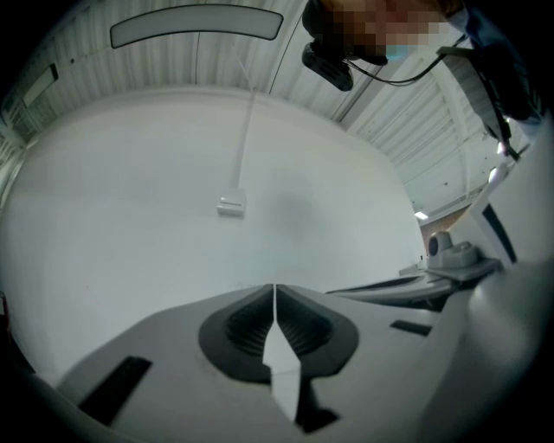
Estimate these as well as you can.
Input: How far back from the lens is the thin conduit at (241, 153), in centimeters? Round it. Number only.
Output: 56
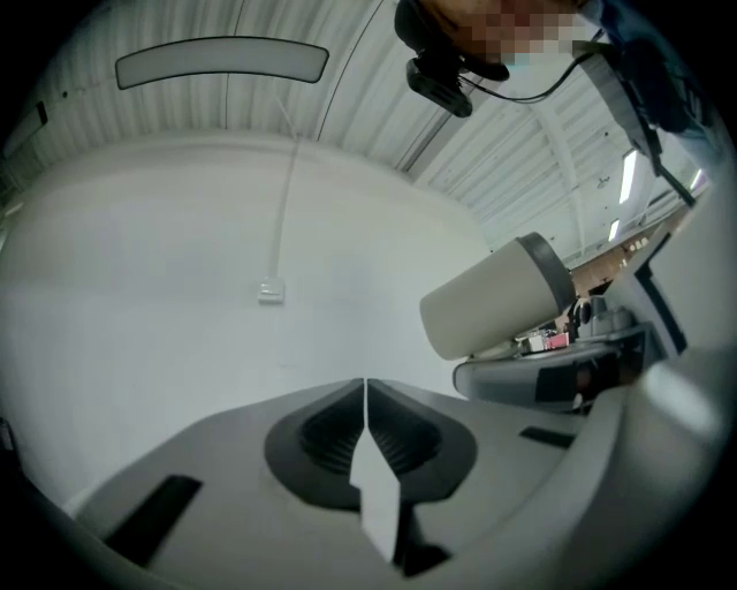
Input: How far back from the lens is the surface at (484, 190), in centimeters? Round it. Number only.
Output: 159
